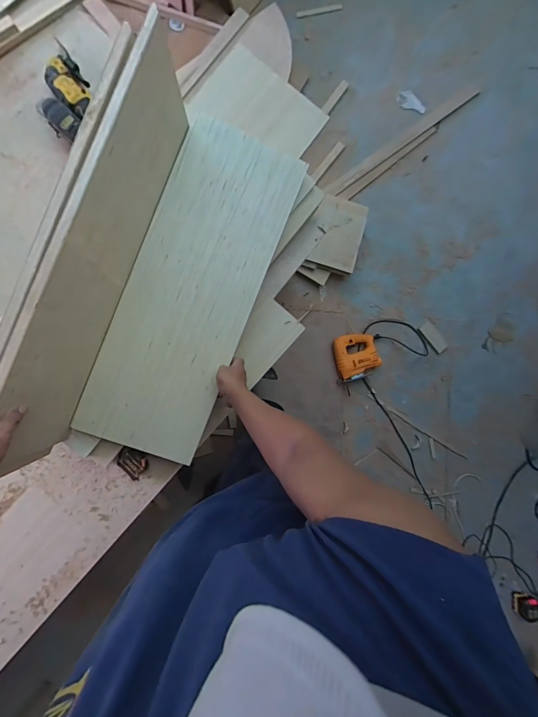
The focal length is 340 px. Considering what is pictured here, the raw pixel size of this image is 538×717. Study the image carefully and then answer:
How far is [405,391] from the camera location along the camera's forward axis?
60.51 inches

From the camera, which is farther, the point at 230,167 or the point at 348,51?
the point at 348,51

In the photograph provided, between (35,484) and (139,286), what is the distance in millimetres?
569

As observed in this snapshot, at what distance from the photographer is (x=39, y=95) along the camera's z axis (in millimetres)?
846

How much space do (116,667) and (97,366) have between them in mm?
611

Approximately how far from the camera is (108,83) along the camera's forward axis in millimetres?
506

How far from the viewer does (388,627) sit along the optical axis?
19.0cm

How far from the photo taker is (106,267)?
0.644m

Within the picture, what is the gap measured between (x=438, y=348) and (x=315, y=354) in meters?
0.565

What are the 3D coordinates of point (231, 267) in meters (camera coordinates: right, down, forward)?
(-0.088, -0.213, 0.786)

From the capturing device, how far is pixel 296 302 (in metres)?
1.423

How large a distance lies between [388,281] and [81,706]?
144.8cm

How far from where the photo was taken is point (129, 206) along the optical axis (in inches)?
25.94

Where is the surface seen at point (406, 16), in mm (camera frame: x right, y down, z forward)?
(546, -1363, 1335)

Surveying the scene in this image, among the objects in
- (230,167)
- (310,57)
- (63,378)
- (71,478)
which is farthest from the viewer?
(310,57)

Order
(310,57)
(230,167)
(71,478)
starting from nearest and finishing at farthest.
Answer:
(230,167) < (71,478) < (310,57)

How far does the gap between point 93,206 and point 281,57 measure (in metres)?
1.216

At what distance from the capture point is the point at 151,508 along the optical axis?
4.413 feet

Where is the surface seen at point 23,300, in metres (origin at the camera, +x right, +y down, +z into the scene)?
(-0.366, -0.086, 0.500)

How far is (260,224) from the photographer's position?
0.792 meters

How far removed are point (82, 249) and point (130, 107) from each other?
23.5cm

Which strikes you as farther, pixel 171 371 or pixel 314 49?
pixel 314 49

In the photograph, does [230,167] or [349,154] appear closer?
[230,167]
